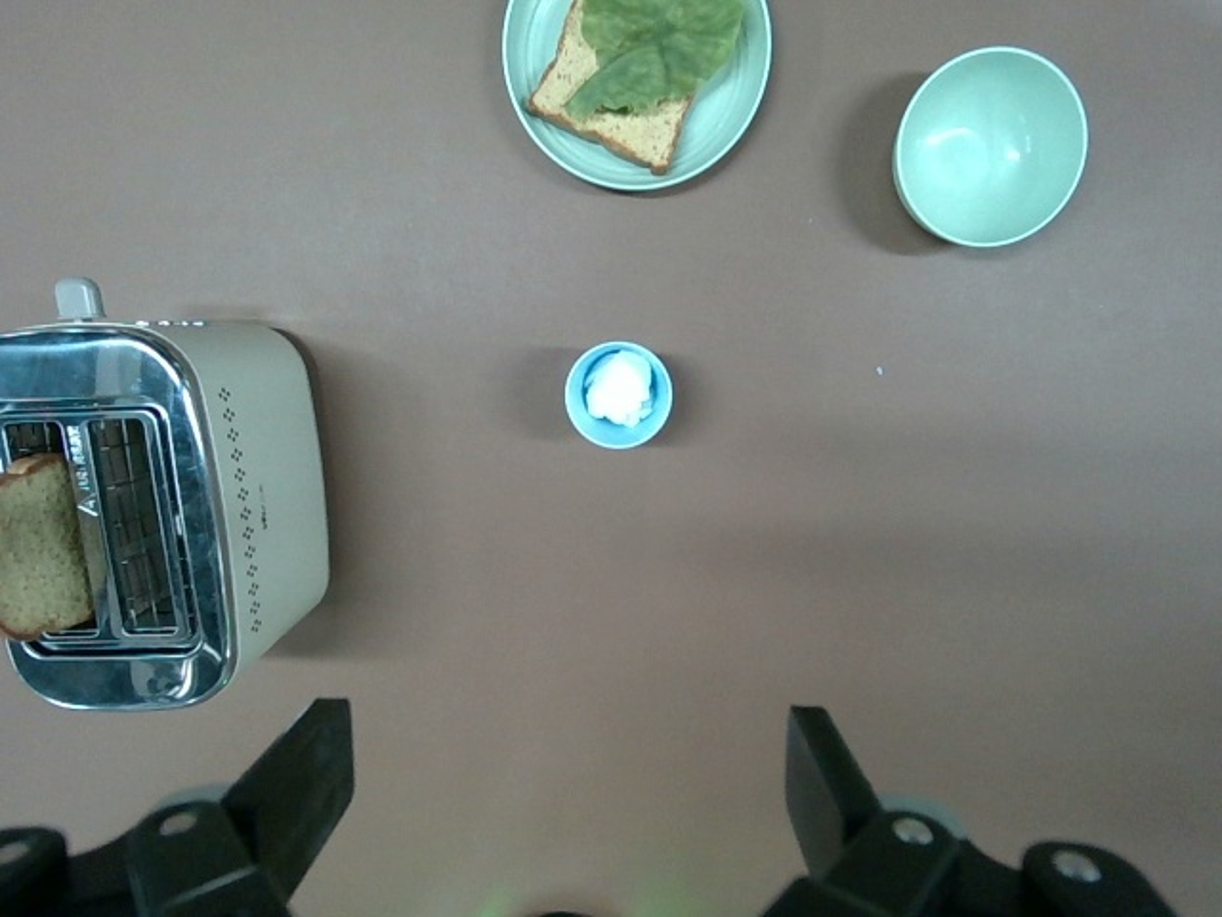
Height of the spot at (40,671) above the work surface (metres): 0.18
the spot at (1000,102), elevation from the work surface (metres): 0.02
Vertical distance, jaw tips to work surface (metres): 0.47
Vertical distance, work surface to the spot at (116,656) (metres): 0.18
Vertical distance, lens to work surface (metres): 0.62
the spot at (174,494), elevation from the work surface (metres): 0.18
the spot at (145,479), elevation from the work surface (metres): 0.18
